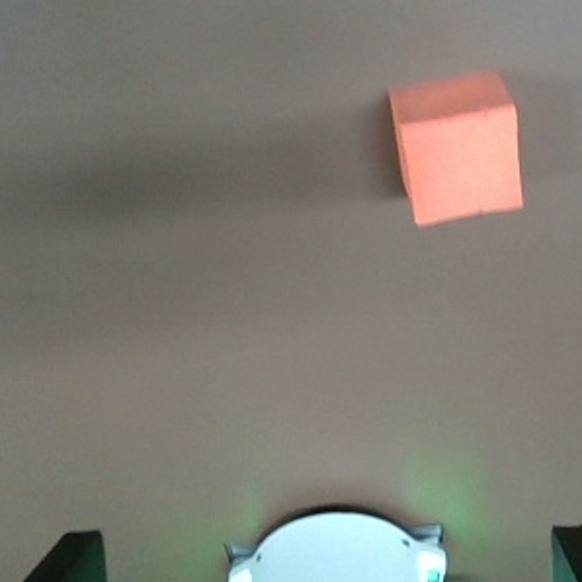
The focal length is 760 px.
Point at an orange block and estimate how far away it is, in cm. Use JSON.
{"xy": [457, 145], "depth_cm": 40.4}
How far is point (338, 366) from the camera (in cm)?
55.0
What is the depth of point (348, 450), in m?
0.599
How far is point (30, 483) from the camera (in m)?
0.604
